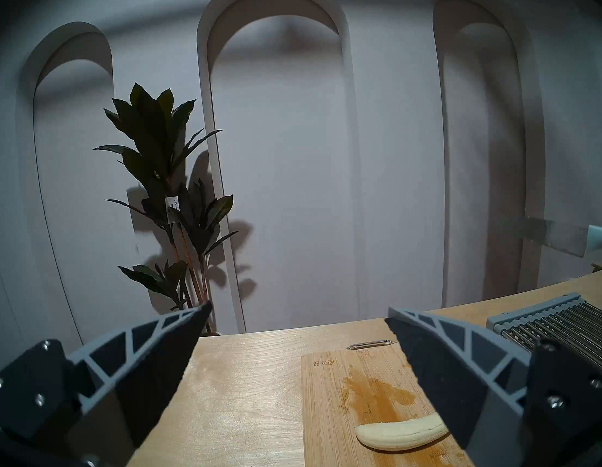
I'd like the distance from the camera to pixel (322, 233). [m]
1.68
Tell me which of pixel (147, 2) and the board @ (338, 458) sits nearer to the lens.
board @ (338, 458)
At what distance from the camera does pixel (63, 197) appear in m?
1.51
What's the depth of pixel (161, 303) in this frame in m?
1.51
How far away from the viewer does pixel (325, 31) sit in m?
1.43
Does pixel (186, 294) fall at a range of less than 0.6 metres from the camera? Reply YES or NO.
NO.
